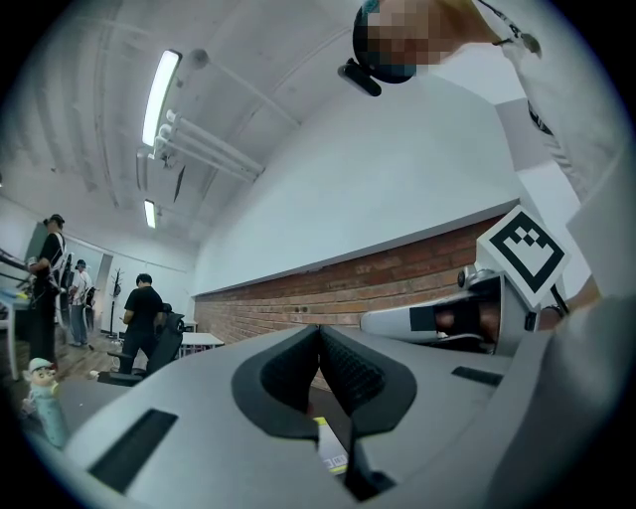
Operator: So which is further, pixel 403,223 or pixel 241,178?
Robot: Pixel 241,178
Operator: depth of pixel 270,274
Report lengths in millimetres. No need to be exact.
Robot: 1014 mm
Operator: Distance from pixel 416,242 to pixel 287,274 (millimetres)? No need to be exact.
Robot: 796 mm
